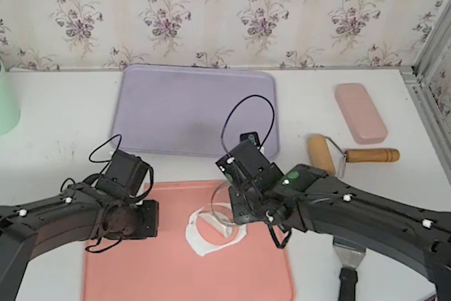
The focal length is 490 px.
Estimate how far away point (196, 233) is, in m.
0.945
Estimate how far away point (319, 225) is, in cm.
60.3
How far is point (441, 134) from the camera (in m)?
1.150
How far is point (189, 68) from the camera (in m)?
1.250
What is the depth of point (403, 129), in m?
1.116
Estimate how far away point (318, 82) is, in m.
1.217
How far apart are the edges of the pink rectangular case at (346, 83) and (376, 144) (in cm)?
17.3
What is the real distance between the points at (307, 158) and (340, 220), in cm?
50.2
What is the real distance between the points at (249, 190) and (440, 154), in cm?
62.4
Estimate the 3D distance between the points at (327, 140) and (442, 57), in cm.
40.8
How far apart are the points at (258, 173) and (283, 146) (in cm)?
39.7
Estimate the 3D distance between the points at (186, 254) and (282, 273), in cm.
17.9
